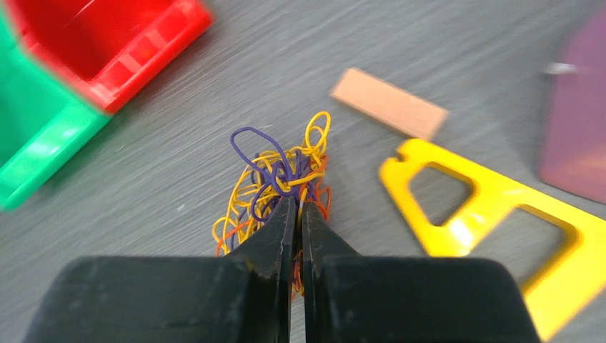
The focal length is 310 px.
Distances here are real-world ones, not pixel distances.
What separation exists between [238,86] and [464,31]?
0.589ft

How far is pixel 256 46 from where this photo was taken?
268 mm

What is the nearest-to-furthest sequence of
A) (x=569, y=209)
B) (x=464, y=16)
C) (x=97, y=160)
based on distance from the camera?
(x=569, y=209), (x=464, y=16), (x=97, y=160)

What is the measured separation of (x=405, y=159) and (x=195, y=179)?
0.540 ft

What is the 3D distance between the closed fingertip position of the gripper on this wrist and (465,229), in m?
0.10

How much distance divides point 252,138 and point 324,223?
15.1 centimetres

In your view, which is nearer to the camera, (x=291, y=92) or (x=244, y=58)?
(x=291, y=92)

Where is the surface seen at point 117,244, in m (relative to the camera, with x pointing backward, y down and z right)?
(-0.259, 0.061, -0.158)

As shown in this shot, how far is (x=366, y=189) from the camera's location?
0.703ft

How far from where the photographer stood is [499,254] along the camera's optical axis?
18.3 cm

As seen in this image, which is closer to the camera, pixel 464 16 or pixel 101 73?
pixel 464 16

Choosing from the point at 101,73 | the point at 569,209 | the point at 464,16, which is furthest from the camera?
the point at 101,73

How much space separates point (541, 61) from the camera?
202 millimetres

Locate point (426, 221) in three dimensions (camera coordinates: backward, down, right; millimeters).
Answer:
(-185, 29, 73)

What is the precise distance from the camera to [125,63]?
24.6cm

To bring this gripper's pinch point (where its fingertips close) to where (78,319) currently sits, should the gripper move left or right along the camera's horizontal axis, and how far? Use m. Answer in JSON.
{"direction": "left", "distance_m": 0.019}

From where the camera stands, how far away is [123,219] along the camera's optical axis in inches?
10.38

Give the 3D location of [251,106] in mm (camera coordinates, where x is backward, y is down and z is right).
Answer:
(-255, -55, -44)

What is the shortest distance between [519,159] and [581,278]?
7.2cm

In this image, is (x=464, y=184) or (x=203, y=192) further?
(x=203, y=192)

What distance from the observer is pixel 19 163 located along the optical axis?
0.828ft

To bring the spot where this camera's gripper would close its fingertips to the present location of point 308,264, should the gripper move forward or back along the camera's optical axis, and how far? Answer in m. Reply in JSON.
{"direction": "back", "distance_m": 0.075}

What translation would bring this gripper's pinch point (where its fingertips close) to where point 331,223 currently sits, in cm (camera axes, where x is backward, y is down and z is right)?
(-6.6, 1.8, 2.2)

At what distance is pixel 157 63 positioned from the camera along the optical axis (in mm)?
252

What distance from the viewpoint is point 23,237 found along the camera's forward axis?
29.0 centimetres

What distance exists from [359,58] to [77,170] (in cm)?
27.8

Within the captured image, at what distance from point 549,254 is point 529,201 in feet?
0.11
